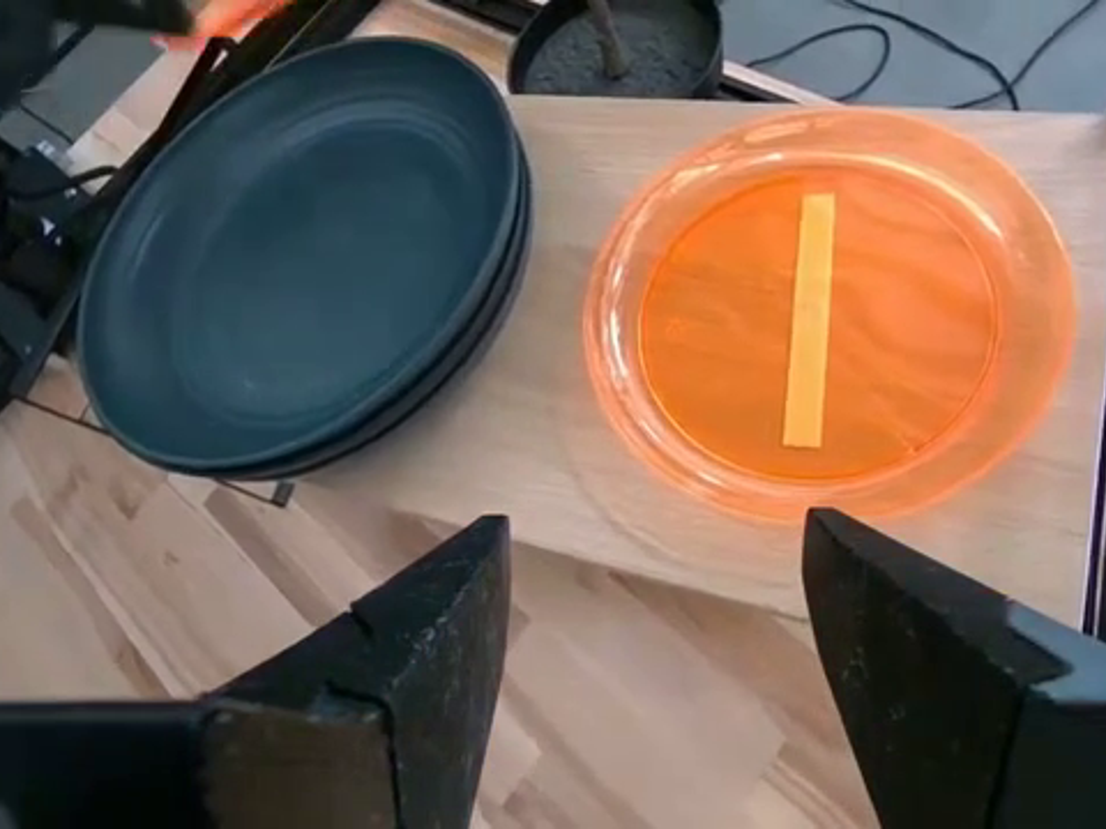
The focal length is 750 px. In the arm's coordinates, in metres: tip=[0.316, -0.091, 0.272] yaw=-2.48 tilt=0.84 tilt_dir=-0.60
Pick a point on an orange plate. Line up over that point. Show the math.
Orange plate: pixel (832, 307)
Going straight down, the gripper lands at: (799, 689)
Error right in the picture ≈ 0.035 m
Error up in the picture ≈ 0.115 m
Picture right, in the arm's axes = (cos(yaw), sin(yaw)) = (cos(-2.48), sin(-2.48)) = (-0.789, -0.614)
Picture up, in the arm's axes = (-sin(yaw), cos(yaw)) = (0.614, -0.789)
Move = error right × picture right + error up × picture up = 0.035 × (-0.789, -0.614) + 0.115 × (0.614, -0.789) = (0.043, -0.112) m
New position = tip + move = (0.316, -0.091) + (0.043, -0.112) = (0.359, -0.203) m
Length of the move = √(0.043² + (-0.112)²) = 0.120 m
Lined up before moving (within 0.02 m)? 0.120 ≥ 0.02, so no
